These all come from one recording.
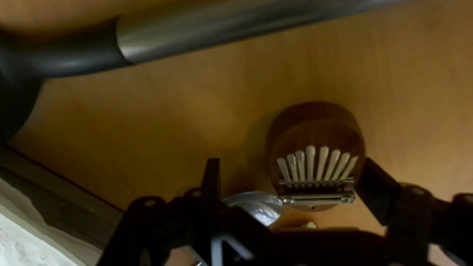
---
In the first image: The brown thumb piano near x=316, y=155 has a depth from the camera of 13.2 cm.
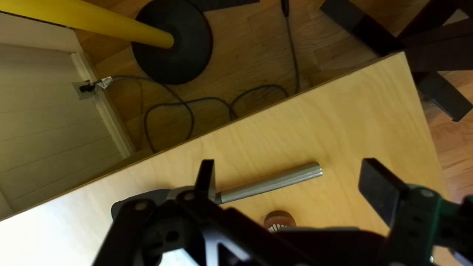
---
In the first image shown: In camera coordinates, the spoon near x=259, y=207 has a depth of 16.2 cm.
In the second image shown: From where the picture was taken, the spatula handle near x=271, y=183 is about 40.5 cm away.
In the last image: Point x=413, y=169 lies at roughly 39.4 cm from the camera.
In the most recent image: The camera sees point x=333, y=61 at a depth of 107.1 cm.
